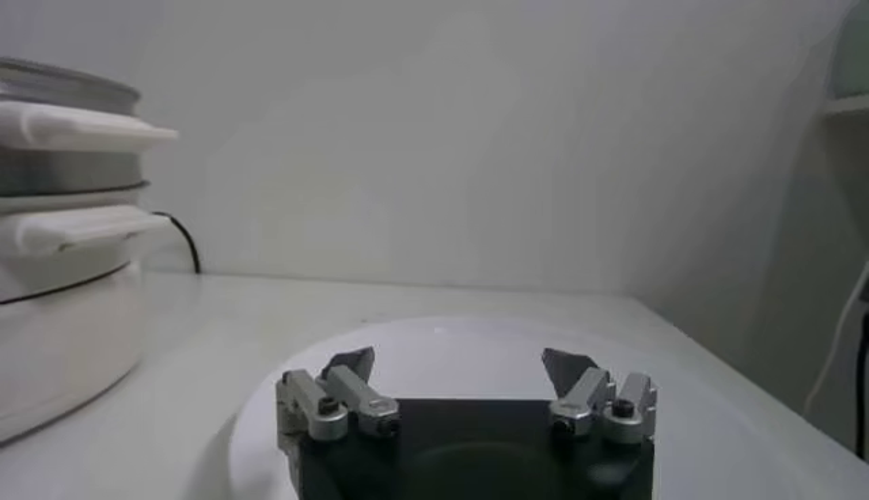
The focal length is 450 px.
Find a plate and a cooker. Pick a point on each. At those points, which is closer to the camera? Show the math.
Plate: pixel (448, 340), depth ≈ 42.3 cm
Cooker: pixel (54, 313), depth ≈ 27.6 cm
Depths: 27.6 < 42.3
Answer: cooker
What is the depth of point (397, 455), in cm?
13.5
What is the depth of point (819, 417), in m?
0.582
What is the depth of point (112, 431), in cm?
29.2
